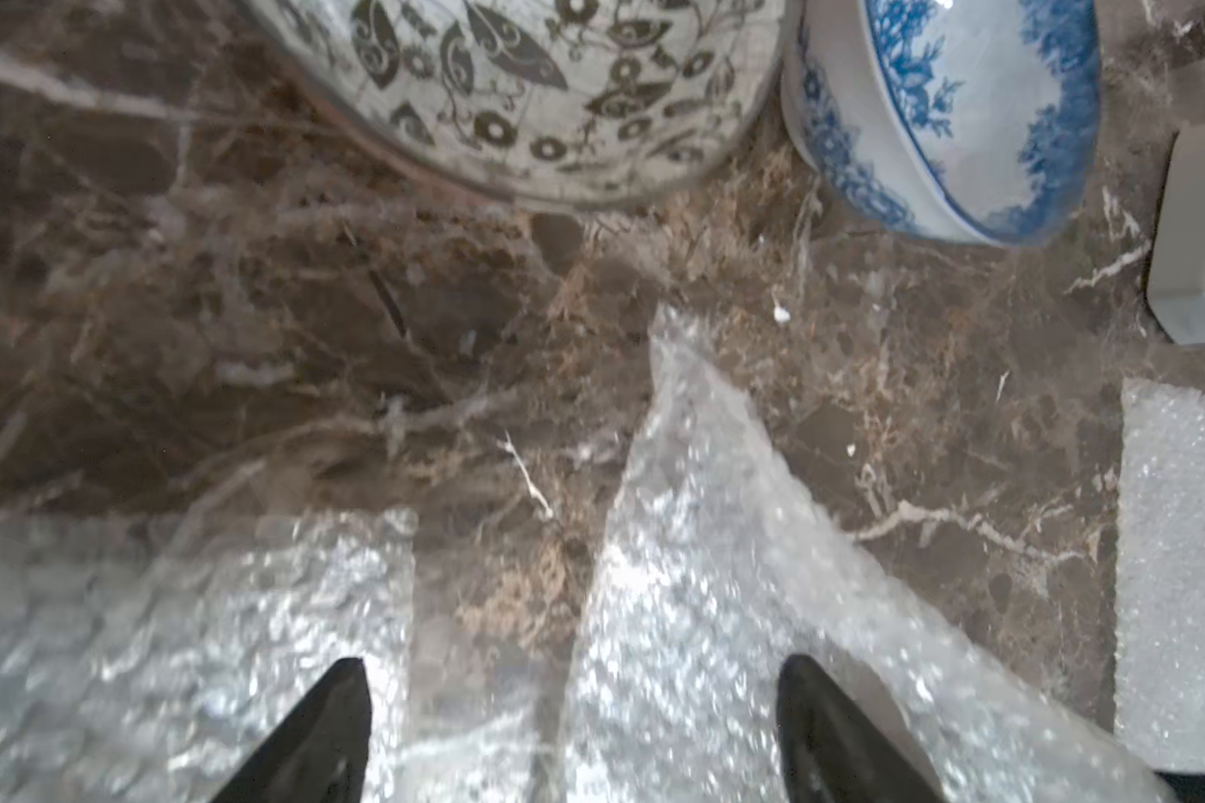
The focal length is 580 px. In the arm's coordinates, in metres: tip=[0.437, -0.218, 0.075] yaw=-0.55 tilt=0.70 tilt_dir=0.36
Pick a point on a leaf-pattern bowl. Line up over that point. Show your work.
Leaf-pattern bowl: pixel (514, 9)
Where the gripper would land: (464, 591)
Offset right in the picture ~ 0.007 m
Offset up in the picture ~ 0.138 m
Picture right, in the arm's axes = (cos(yaw), sin(yaw)) = (cos(-0.55), sin(-0.55)) = (0.853, -0.523)
Picture up, in the arm's axes = (-sin(yaw), cos(yaw)) = (0.523, 0.853)
Move = offset right * picture right + offset up * picture up = 0.007 * (0.853, -0.523) + 0.138 * (0.523, 0.853) = (0.078, 0.114) m
Goal = tip + move = (0.437, -0.218) + (0.078, 0.114) = (0.515, -0.104) m
Length of the move = sqrt(0.078**2 + 0.114**2) = 0.138 m
Lined up before the move (within 0.02 m)? 0.138 >= 0.02, so no
